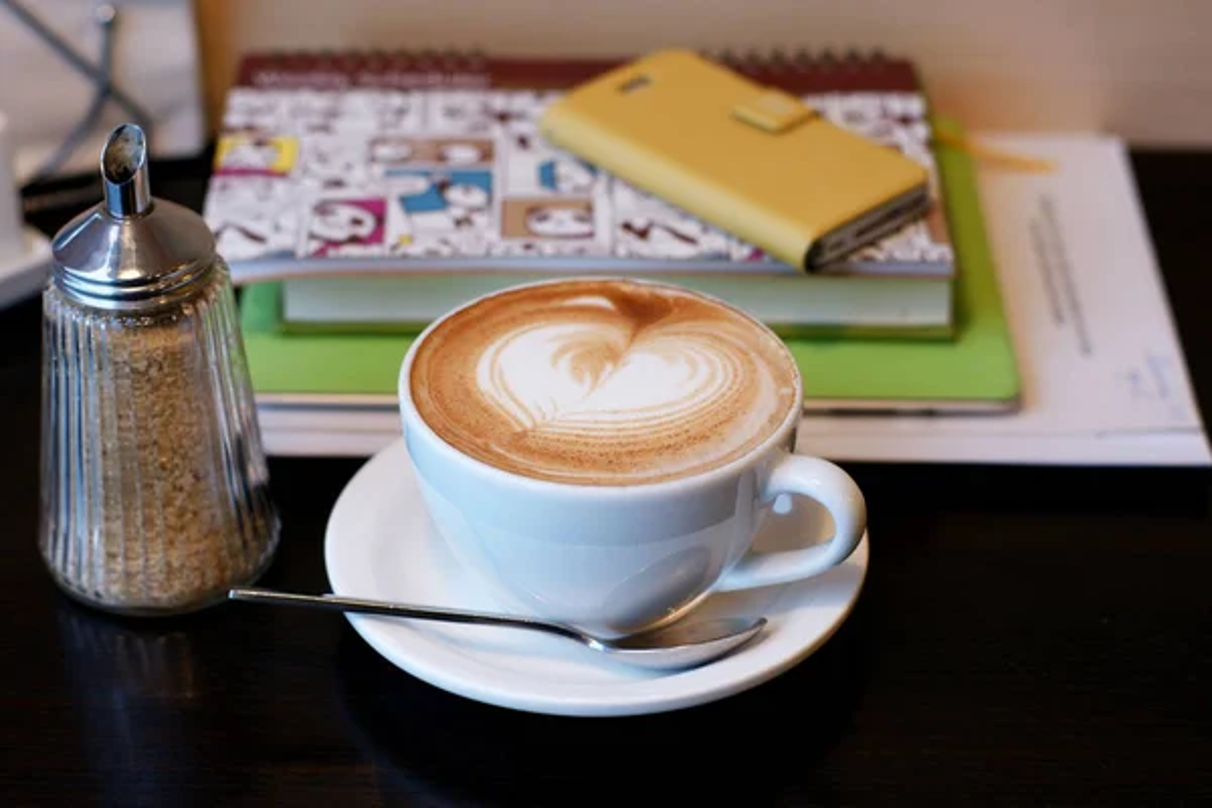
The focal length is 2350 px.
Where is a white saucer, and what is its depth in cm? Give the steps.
Pixel: (540, 661)
Endpoints: (330, 580), (811, 653)
Span in pixels = sqrt((811 - 330)^2 + (653 - 580)^2) = 487 px
Real span ≈ 13.1 cm
Distance = focal length * real span / span in pixels = 2350 * 13.1 / 487 = 63.2 cm
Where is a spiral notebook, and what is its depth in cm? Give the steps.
Pixel: (526, 205)
Endpoints: (217, 174), (944, 223)
Span in pixels = sqrt((944 - 217)^2 + (223 - 174)^2) = 729 px
Real span ≈ 24.2 cm
Distance = focal length * real span / span in pixels = 2350 * 24.2 / 729 = 78.0 cm
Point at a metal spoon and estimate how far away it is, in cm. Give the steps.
Pixel: (617, 647)
Endpoints: (229, 594), (750, 639)
Span in pixels = sqrt((750 - 229)^2 + (639 - 594)^2) = 523 px
Real span ≈ 13.9 cm
Distance = focal length * real span / span in pixels = 2350 * 13.9 / 523 = 62.5 cm
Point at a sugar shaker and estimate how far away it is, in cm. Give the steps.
Pixel: (148, 409)
Endpoints: (124, 126), (164, 611)
Span in pixels = sqrt((164 - 124)^2 + (611 - 126)^2) = 487 px
Real span ≈ 13.3 cm
Distance = focal length * real span / span in pixels = 2350 * 13.3 / 487 = 64.2 cm
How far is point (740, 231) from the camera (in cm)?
76.0
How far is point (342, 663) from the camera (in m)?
0.647
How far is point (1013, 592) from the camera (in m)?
0.679
